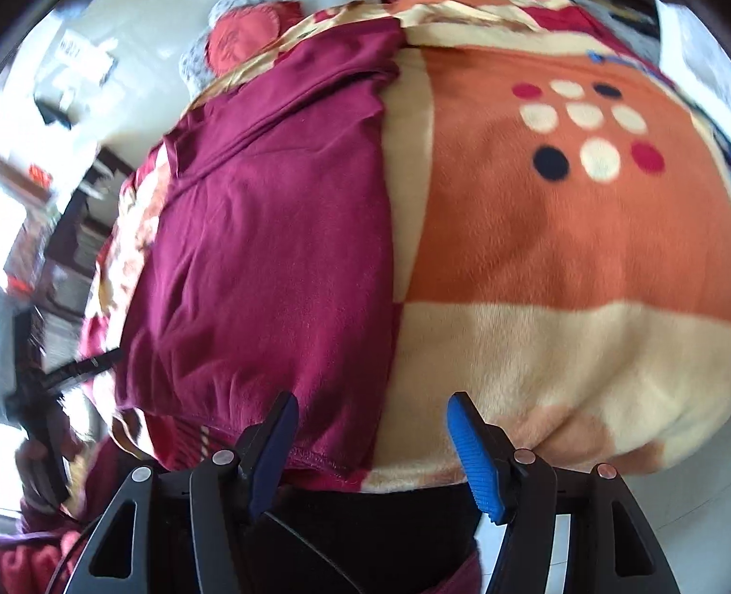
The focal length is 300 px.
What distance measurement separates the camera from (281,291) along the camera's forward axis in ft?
0.633

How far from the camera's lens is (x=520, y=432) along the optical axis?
0.117 metres

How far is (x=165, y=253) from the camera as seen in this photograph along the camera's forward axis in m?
0.316

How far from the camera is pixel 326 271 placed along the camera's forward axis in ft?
0.594

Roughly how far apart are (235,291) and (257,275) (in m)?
0.024

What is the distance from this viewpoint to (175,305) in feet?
0.844

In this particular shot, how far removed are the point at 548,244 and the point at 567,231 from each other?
0.061 feet

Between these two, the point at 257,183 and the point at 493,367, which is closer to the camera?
the point at 493,367

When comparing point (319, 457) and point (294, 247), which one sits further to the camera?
point (294, 247)

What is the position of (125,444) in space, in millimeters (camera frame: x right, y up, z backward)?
(-310, -179, -253)

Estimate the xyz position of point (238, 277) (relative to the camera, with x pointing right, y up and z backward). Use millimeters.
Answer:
(-100, 16, -220)

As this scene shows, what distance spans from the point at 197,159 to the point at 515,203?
16.70 inches

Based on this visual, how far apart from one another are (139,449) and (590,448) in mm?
443

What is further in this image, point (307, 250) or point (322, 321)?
point (307, 250)

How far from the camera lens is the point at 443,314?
0.153 meters

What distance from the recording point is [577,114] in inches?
6.37

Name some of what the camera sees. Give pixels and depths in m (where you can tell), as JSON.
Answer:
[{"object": "red embroidered pillow", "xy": [241, 38]}, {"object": "blanket", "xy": [559, 270], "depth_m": 0.143}, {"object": "garment", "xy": [270, 246], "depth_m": 0.215}]

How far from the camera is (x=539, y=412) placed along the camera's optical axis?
4.63 inches
